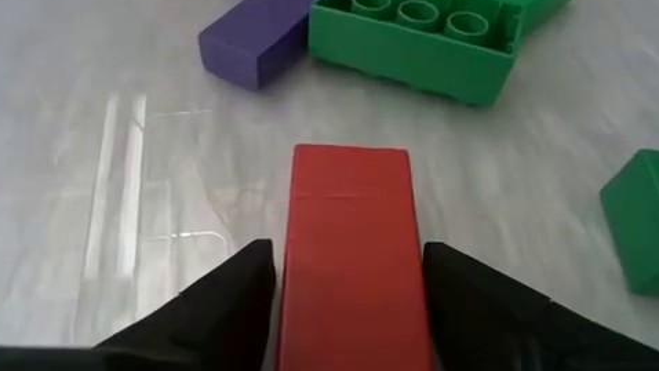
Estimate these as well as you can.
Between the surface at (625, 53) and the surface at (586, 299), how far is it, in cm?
approximately 11.4 centimeters
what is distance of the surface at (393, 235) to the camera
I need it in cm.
approximately 10.2 centimeters
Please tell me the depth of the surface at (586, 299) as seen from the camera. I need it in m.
approximately 0.114 meters
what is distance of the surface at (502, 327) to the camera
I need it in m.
approximately 0.070 meters
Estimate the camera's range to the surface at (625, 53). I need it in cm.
approximately 18.0 centimeters
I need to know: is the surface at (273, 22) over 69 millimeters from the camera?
yep
